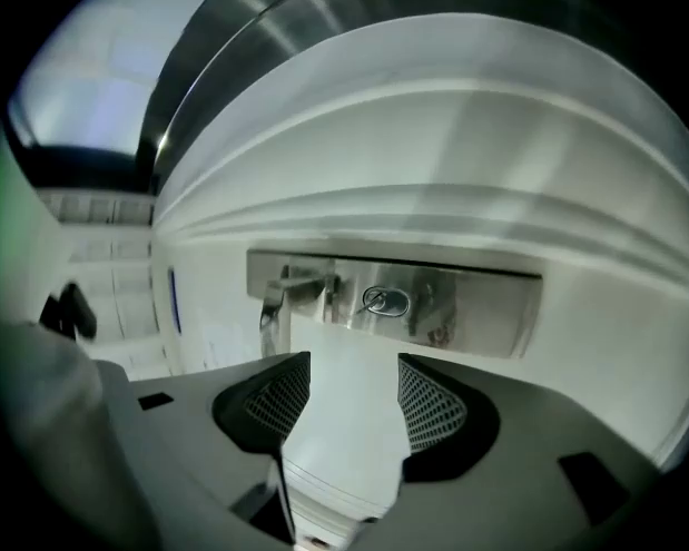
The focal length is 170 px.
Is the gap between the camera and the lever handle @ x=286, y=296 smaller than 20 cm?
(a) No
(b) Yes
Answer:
(b) Yes
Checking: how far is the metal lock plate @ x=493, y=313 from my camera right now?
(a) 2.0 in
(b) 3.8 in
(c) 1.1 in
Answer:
(b) 3.8 in
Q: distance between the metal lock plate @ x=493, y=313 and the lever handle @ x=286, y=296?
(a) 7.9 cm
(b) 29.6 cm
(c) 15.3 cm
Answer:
(c) 15.3 cm
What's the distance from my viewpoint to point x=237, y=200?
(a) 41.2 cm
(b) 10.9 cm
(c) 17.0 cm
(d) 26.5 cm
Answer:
(c) 17.0 cm
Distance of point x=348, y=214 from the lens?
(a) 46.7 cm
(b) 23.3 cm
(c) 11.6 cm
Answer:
(c) 11.6 cm
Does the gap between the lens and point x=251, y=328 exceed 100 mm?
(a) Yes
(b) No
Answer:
(a) Yes
